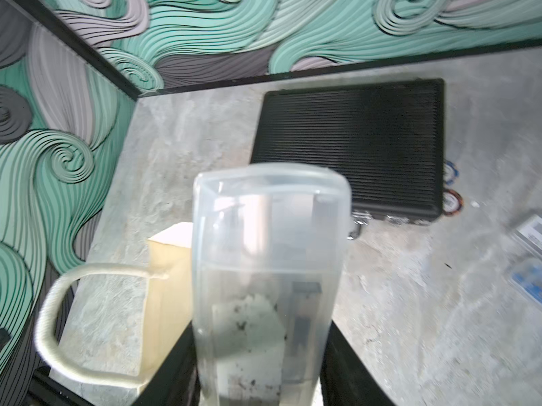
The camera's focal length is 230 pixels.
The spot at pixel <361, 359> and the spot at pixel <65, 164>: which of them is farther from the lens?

the spot at pixel <65, 164>

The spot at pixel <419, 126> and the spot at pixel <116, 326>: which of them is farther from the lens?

the spot at pixel <116, 326>

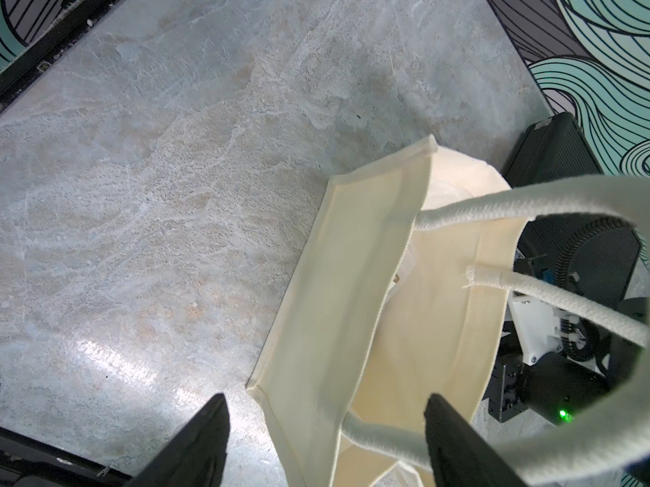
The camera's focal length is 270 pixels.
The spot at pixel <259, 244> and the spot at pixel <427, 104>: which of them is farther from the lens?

the spot at pixel <427, 104>

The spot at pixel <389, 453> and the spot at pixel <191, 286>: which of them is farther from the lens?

the spot at pixel <191, 286>

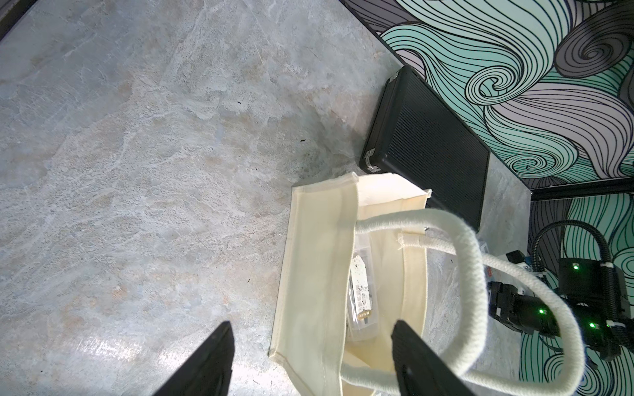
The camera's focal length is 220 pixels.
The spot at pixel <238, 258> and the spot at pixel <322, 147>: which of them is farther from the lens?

the spot at pixel <322, 147>

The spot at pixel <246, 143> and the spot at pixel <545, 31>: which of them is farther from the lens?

the spot at pixel <545, 31>

